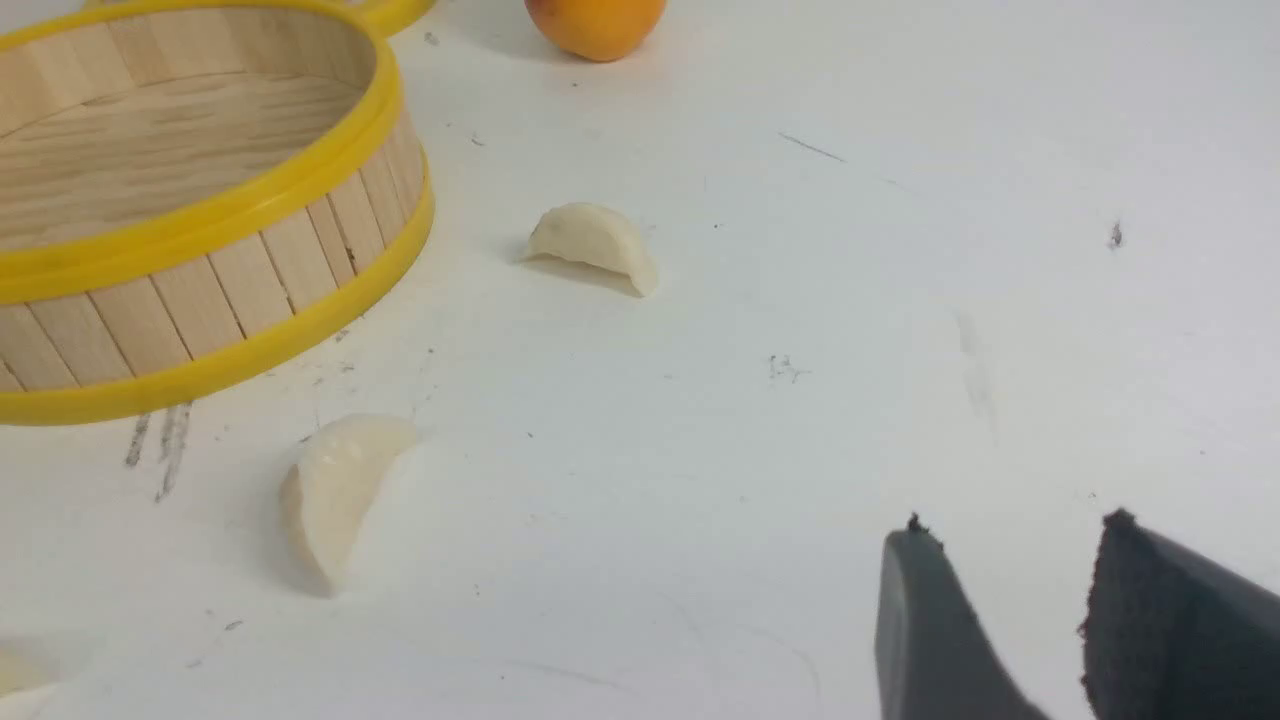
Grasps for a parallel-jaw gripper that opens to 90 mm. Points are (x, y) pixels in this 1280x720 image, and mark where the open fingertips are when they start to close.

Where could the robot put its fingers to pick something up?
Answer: [[573, 298], [648, 217]]

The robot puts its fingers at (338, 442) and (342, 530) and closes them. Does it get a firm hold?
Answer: No

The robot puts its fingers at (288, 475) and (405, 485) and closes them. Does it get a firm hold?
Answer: Yes

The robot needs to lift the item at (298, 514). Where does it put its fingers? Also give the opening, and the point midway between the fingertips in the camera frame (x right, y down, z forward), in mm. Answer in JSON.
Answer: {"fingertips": [[236, 493], [435, 492]], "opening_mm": 63, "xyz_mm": [-100, 36, 282]}

